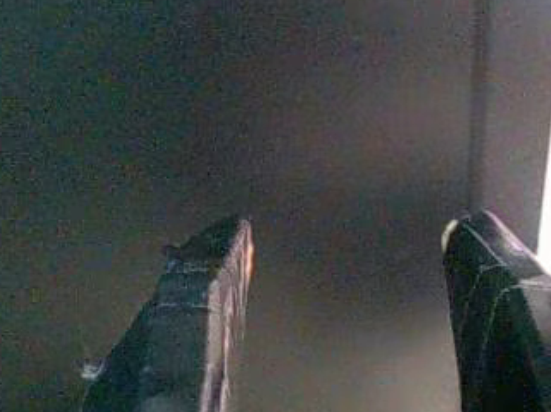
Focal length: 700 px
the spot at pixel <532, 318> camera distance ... 0.074 m
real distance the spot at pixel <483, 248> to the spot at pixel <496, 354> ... 0.015 m
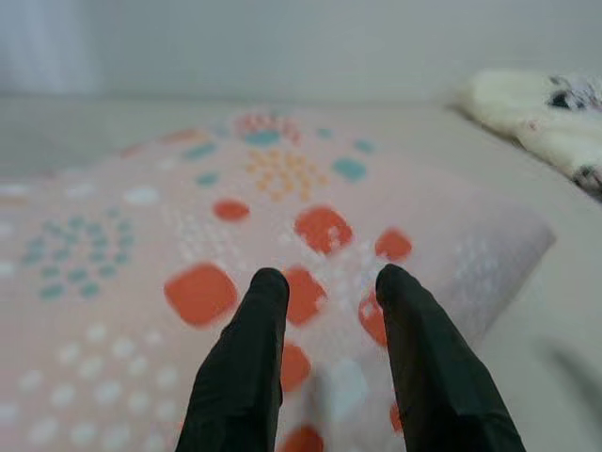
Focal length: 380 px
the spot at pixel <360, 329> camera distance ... 0.190 m
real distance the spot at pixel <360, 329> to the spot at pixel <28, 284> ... 0.150 m
